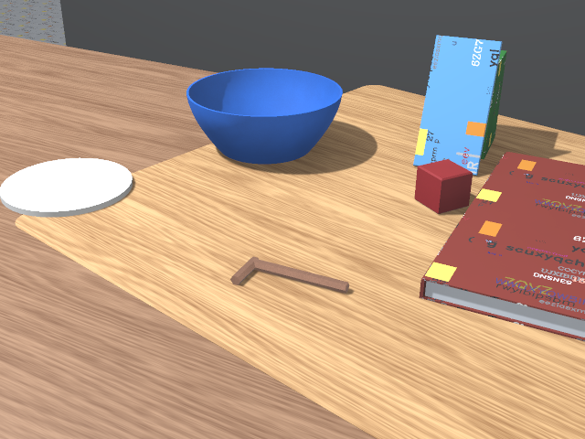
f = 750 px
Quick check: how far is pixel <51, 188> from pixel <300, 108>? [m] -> 0.217 metres
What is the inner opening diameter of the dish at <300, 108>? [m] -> 0.117 metres
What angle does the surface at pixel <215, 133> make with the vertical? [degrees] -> 27°
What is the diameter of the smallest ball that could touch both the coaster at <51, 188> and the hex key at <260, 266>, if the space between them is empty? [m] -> 0.124 metres
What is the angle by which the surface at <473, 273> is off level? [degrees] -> 0°
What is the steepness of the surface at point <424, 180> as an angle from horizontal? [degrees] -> 90°
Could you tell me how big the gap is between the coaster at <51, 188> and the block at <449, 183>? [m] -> 0.198 metres
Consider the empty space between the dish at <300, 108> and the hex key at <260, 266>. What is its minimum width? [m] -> 0.130 metres
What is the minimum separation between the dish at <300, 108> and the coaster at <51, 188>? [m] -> 0.064 metres
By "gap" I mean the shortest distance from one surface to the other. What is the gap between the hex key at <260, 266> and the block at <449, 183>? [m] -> 0.111 metres
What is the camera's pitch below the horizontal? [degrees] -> 27°
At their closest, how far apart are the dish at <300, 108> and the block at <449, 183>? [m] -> 0.086 metres
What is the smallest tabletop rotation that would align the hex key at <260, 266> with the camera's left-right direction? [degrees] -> 26°
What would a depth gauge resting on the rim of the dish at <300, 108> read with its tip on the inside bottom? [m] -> 0.037 metres
